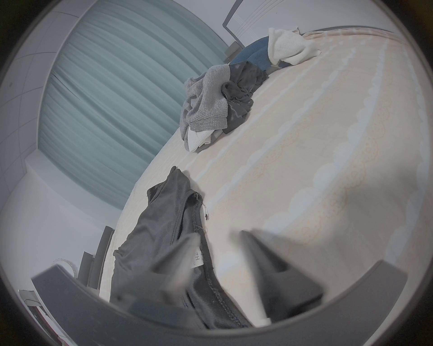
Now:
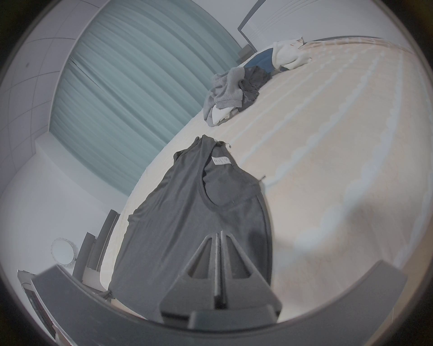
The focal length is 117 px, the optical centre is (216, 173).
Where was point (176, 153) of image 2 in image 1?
[151, 188]
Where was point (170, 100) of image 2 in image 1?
[155, 110]
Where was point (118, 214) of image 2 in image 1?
[113, 230]
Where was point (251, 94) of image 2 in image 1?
[241, 105]
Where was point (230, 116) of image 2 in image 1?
[212, 141]
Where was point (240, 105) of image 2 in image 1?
[225, 126]
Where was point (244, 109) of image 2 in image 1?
[232, 130]
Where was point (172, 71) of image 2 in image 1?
[156, 78]
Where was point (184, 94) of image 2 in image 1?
[170, 101]
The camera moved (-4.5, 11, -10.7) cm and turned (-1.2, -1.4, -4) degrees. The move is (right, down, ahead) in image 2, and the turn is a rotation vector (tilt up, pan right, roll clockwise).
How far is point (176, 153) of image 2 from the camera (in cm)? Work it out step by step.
Same point in image 1: (151, 188)
Lens distortion: too large to triangulate
Estimated depth ~ 45.7 cm
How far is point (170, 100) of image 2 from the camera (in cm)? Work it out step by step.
Same point in image 1: (155, 110)
Lens distortion: too large to triangulate
Estimated depth ~ 132.2 cm
